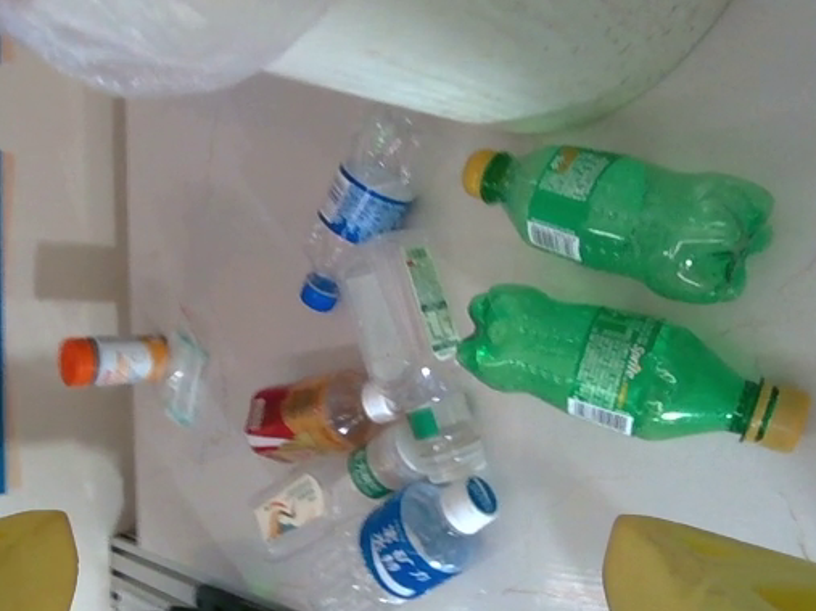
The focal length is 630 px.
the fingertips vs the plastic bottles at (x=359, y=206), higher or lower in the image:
lower
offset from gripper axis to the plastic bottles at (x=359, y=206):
1.4 centimeters right, then 5.4 centimeters down
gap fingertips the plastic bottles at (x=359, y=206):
35.6 centimeters
